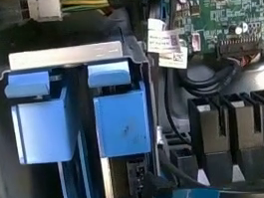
1. Roughly how far is pixel 218,84 from pixel 42,16 in the actual scene?
~5.7 inches
2. Who's closer to the camera, pixel 42,16 or pixel 16,5?
Pixel 16,5, it seems.
3. Which is the more distant of pixel 9,176 and pixel 218,84?
My answer is pixel 218,84.
4. how far between pixel 161,130 and pixel 16,5
I'd say 7.0 inches.
5. distance camera pixel 161,130
Close to 12.2 inches.
6. Need to know if pixel 47,16 is further from the camera than pixel 250,79.
nope
7. Give me the direct distance from pixel 47,16 to pixel 250,79.
My estimate is 7.1 inches.
